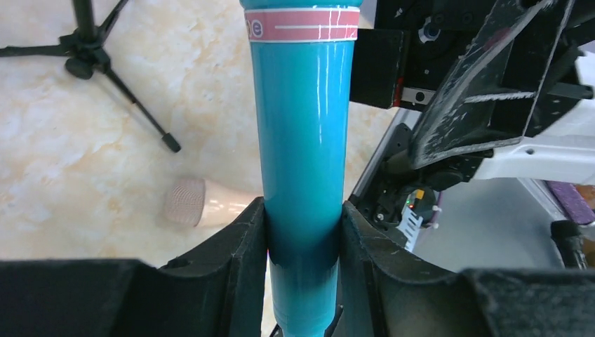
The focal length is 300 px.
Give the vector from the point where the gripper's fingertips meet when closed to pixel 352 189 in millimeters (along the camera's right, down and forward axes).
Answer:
(72, 11, 289)

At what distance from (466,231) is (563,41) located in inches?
15.75

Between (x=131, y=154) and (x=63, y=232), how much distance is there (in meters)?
0.091

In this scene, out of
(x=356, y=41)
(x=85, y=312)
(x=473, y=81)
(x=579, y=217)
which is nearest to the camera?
(x=85, y=312)

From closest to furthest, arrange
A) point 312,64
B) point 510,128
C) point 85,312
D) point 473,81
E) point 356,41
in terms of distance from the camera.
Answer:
1. point 85,312
2. point 312,64
3. point 473,81
4. point 510,128
5. point 356,41

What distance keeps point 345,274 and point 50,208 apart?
284 mm

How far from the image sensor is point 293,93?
95 millimetres

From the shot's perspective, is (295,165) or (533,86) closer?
(295,165)

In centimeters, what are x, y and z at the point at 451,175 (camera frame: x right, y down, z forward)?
(17.7, 0.8, 35.9)

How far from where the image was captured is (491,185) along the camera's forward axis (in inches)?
24.30

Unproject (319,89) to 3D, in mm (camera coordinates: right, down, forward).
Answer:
(5, -25, 95)

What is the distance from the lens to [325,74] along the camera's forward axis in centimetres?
9.4

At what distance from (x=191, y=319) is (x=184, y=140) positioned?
0.316 meters

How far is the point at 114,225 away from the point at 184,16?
26.9cm

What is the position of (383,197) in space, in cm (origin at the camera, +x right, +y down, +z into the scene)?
(11.8, 4.2, 44.3)

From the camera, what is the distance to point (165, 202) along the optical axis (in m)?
0.312

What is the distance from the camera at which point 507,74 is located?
5.78 inches

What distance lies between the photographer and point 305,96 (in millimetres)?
95

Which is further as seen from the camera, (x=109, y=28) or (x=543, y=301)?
(x=109, y=28)

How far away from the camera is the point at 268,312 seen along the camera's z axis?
0.333m

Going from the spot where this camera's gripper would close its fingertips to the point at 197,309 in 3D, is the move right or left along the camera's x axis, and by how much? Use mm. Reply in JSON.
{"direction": "left", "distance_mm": 18}

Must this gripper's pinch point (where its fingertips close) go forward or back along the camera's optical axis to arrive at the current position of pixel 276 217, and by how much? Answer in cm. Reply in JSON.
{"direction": "back", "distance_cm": 3.1}

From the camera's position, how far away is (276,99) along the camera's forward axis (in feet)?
0.318

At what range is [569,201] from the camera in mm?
728

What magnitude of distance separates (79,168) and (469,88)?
0.323m

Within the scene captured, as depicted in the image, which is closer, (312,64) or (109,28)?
(312,64)

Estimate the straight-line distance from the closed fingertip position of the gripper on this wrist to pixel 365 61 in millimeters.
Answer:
114
